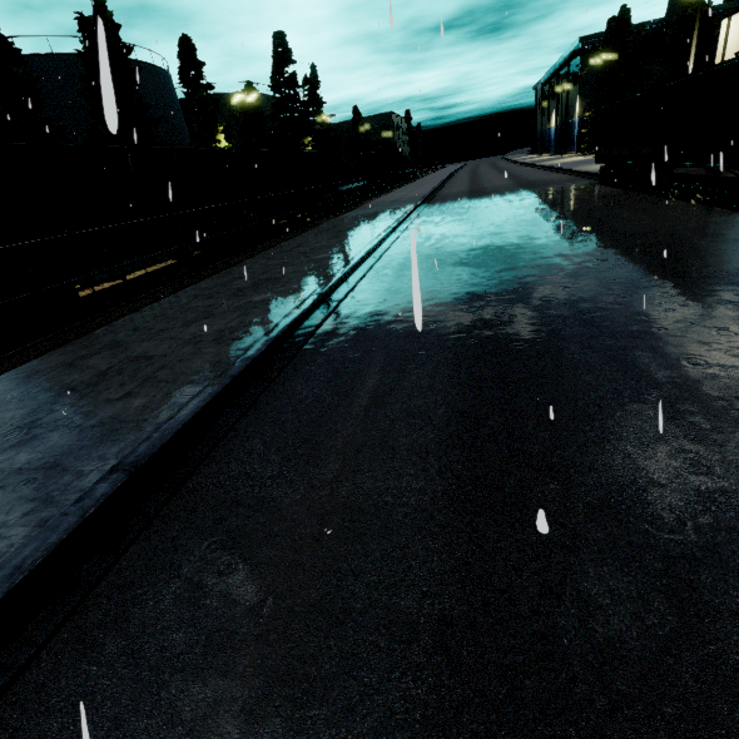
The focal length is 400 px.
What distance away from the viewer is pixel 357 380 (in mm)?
5722

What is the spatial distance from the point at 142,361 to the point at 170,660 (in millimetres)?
5599

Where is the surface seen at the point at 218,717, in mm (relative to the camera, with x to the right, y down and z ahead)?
(-850, 1958, 2323)

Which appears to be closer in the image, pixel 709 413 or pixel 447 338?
pixel 709 413

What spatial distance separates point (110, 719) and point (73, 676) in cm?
48

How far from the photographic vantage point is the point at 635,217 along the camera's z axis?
12742 mm

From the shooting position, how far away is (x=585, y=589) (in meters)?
2.61

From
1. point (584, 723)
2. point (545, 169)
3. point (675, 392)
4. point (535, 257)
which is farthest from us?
point (545, 169)

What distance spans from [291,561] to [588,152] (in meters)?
74.3

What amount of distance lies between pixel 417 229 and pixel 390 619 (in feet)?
56.3

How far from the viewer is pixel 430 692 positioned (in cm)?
226

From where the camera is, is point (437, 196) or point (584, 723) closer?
point (584, 723)

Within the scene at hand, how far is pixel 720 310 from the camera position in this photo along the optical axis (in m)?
5.86

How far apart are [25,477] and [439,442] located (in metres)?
4.43

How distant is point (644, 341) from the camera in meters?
5.39

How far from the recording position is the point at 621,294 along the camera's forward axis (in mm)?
7002

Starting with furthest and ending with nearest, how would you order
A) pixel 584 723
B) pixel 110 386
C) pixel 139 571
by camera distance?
pixel 110 386 > pixel 139 571 > pixel 584 723

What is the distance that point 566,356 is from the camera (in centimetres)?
537

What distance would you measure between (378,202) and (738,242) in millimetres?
28323

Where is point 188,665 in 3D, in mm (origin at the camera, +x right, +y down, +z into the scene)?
(-1145, 1872, 2600)

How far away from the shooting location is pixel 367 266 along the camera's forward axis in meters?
12.2

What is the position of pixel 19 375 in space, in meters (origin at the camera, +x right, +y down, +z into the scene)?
(-6.50, 0.09, 7.50)

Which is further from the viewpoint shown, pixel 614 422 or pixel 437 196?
pixel 437 196
